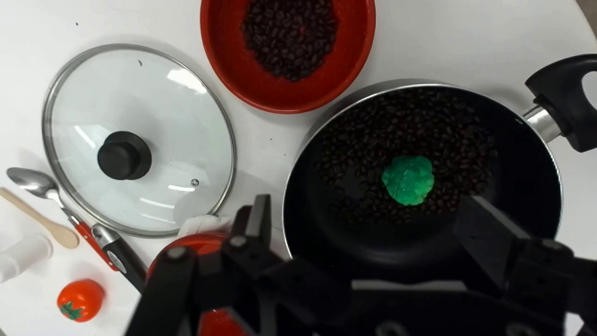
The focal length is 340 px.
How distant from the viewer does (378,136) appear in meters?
0.391

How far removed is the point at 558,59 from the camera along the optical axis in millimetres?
355

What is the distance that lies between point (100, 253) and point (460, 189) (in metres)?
0.485

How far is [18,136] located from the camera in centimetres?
45.0

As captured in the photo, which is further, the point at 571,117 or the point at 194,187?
the point at 194,187

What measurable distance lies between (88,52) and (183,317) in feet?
1.379

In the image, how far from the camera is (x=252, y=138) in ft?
1.355

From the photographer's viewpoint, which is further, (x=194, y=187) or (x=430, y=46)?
(x=194, y=187)

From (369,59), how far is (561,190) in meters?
0.218

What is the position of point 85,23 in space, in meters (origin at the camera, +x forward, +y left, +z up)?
(0.391, 0.243, 0.166)

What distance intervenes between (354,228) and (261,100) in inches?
7.85

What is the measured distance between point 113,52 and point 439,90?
1.205 feet

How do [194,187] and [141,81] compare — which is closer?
[141,81]

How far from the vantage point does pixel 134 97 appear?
411mm

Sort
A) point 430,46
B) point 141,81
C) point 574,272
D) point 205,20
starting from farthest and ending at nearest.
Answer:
point 141,81 > point 430,46 > point 205,20 > point 574,272

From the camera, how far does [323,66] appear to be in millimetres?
376

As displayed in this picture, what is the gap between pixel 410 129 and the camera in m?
0.383

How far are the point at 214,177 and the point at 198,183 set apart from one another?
2.2 cm

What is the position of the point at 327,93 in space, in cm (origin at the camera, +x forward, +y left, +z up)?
(34.6, -2.9, 7.6)

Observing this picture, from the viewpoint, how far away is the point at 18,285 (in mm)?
536

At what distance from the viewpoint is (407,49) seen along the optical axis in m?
0.367

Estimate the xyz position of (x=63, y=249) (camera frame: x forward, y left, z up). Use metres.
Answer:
(0.503, 0.346, -0.119)

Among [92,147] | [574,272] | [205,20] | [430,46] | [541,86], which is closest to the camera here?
[574,272]
